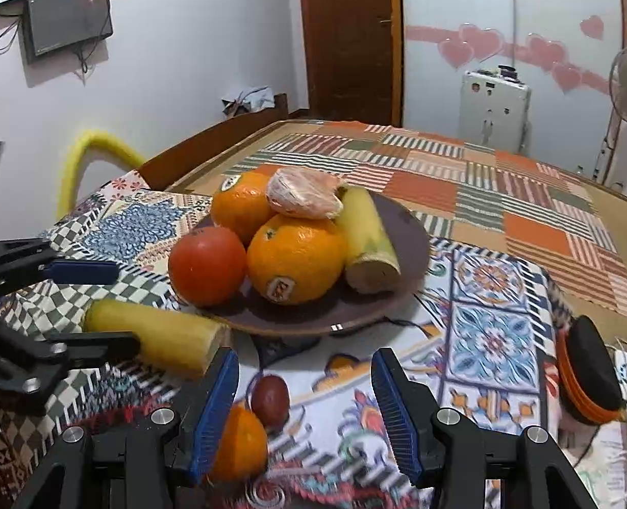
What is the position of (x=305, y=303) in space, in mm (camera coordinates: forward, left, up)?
(198, 5, -31)

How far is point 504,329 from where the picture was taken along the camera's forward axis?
18.7 centimetres

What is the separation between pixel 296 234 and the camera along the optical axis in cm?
17.6

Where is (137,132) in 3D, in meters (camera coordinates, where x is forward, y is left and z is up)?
(1.295, 0.850, 0.618)

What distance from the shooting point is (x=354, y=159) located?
36.36 inches

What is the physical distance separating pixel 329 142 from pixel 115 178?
0.993m

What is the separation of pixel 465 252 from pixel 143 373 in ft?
0.884

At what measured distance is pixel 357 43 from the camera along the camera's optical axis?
7.121 ft

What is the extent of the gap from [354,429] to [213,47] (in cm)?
208.5

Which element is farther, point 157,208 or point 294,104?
point 294,104

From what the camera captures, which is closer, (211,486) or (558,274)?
(211,486)

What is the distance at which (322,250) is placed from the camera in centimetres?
17.4

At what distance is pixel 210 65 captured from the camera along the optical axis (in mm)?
1615

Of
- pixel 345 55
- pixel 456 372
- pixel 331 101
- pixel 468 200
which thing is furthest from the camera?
pixel 331 101

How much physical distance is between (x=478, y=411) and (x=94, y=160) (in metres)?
1.521

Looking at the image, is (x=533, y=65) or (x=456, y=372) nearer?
(x=456, y=372)

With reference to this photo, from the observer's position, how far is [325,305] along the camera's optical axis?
0.643 ft

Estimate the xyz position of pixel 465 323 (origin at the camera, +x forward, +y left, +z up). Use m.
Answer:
(0.195, -0.104, -0.045)

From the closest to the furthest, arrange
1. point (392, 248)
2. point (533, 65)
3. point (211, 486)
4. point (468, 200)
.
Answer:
1. point (211, 486)
2. point (392, 248)
3. point (468, 200)
4. point (533, 65)

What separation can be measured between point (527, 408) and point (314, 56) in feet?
9.545

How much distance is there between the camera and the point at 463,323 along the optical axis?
19.6 cm

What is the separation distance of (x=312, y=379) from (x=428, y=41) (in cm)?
206.9

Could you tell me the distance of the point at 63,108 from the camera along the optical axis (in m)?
0.882
